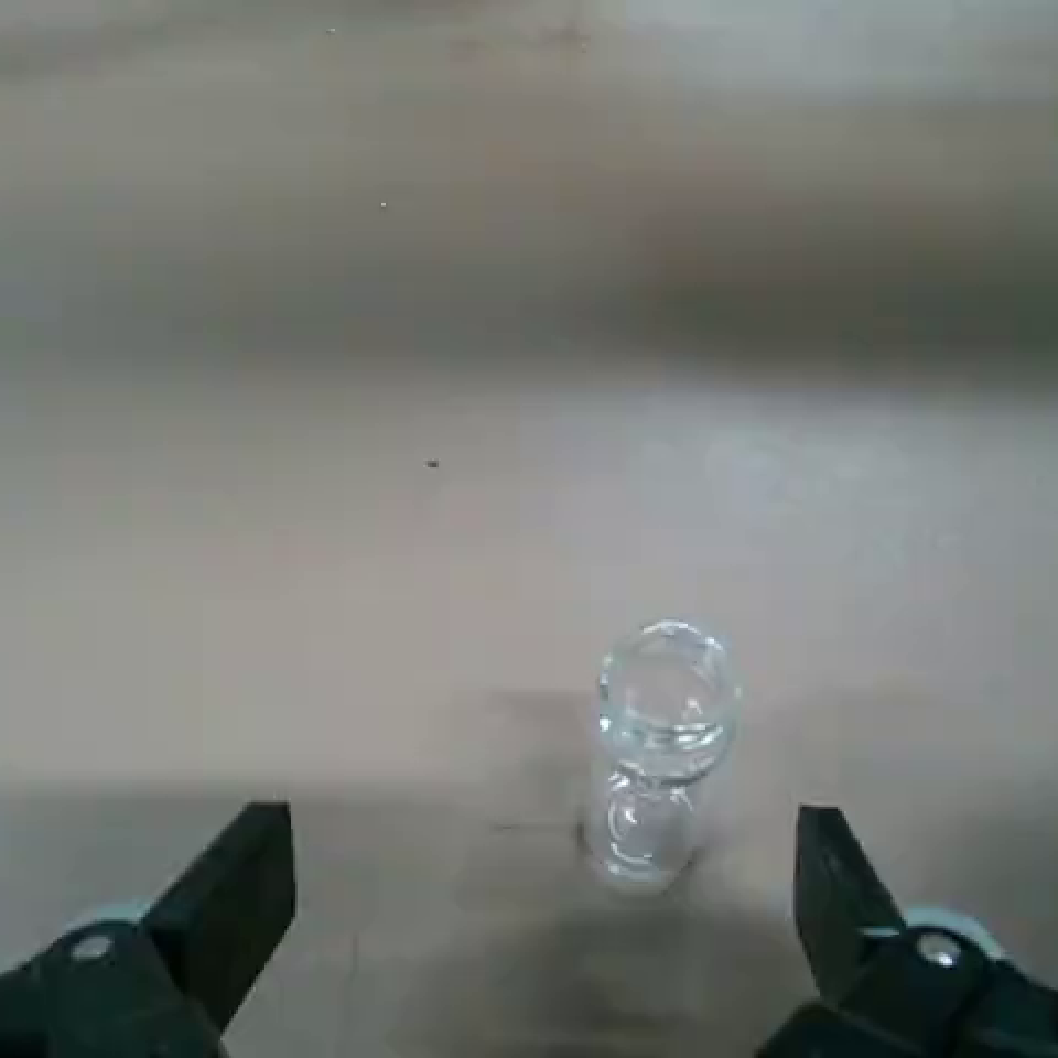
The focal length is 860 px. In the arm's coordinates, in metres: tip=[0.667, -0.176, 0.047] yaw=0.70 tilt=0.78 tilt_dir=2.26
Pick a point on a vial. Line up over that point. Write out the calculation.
Vial: at (671, 695)
Going straight down, the gripper lands at: (557, 885)
Gap right in the picture ≈ 0.024 m
Gap up in the picture ≈ 0.023 m
Picture right, in the arm's axes = (cos(yaw), sin(yaw)) = (cos(0.70), sin(0.70)) = (0.765, 0.644)
Picture up, in the arm's axes = (-sin(yaw), cos(yaw)) = (-0.644, 0.765)
Move = gap right · picture right + gap up · picture up = 0.024 · (0.765, 0.644) + 0.023 · (-0.644, 0.765) = (0.004, 0.033) m
Target = tip + move = (0.667, -0.176) + (0.004, 0.033) = (0.671, -0.143) m
Distance to move = √(0.004² + 0.033²) = 0.033 m
Already lined up (within 0.02 m)? 0.033 ≥ 0.02, so no
